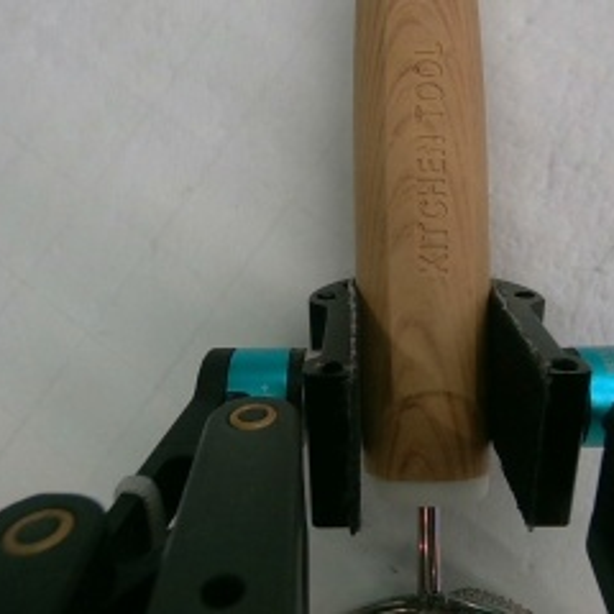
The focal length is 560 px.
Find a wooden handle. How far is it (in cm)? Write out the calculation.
Location: (420, 159)
Edge pixels: (356, 240), (487, 240)
Size in pixels = 487 − 356 = 131 px
Real size ≈ 2.1 cm
Distance from the camera = focal length × real size / size in pixels = 560 × 2.1 / 131 = 9.0 cm
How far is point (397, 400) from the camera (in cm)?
8.5
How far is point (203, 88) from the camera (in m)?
0.123
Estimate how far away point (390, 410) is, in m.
0.085
